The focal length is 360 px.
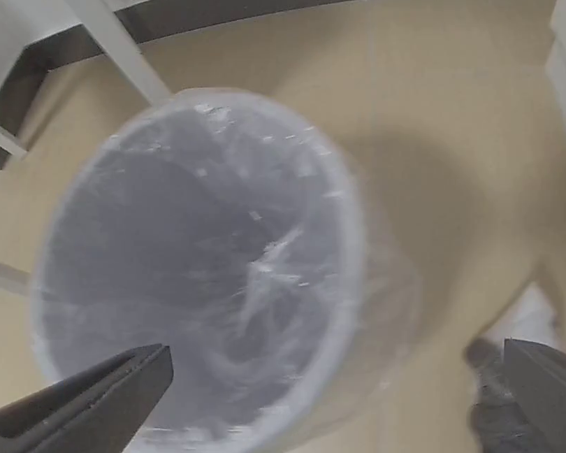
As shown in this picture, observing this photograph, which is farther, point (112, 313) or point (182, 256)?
point (182, 256)

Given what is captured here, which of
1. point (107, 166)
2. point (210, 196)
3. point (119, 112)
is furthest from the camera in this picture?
point (119, 112)

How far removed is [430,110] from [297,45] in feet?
0.86

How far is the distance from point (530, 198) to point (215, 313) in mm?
377

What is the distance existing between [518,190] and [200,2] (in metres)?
0.64

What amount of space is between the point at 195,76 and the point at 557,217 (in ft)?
2.02

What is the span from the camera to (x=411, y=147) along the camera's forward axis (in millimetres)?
446

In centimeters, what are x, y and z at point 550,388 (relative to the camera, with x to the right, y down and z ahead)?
(5.9, 4.0, 6.7)

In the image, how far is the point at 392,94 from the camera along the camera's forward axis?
479 mm

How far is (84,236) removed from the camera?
0.27 metres

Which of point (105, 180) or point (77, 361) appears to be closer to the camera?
point (77, 361)

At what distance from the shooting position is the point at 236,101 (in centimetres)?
22.8

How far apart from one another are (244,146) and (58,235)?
6.06 inches

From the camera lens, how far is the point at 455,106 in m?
0.44

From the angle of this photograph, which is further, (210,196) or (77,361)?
(210,196)

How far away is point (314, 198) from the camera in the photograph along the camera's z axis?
233 mm

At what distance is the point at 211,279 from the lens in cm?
35.1

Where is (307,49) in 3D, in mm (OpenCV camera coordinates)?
(37, -295, 559)

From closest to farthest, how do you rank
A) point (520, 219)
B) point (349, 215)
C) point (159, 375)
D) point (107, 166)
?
point (159, 375) < point (349, 215) < point (107, 166) < point (520, 219)

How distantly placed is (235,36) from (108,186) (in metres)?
0.49

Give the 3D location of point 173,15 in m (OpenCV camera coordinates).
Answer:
(-0.231, -0.411, 0.641)

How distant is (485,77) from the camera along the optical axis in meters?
0.44

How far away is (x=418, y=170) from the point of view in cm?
43.2
